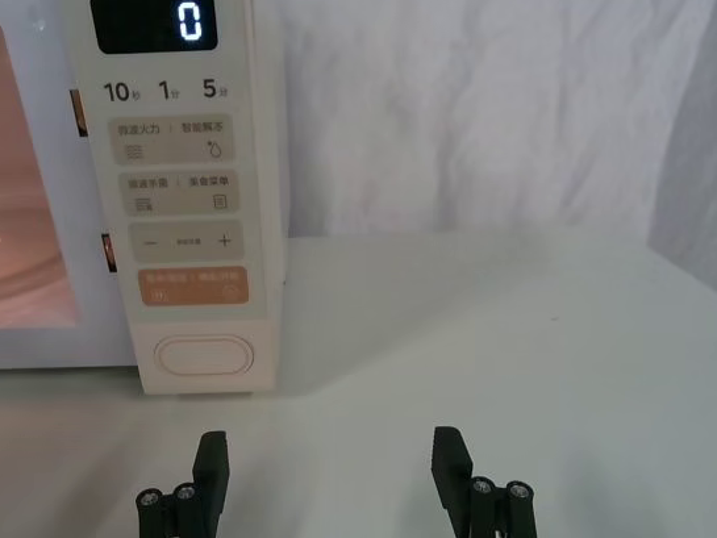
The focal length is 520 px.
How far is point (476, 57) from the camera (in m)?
0.556
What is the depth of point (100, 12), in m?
0.219
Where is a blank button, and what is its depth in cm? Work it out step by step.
Location: (203, 355)
Edge pixels: (155, 355), (253, 355)
Apparent span = 253 - 155 = 98 px
Physical span ~ 5.7 cm
Depth = focal length * physical span / apparent span = 520 * 5.7 / 98 = 30.2 cm
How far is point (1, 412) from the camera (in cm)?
32.1
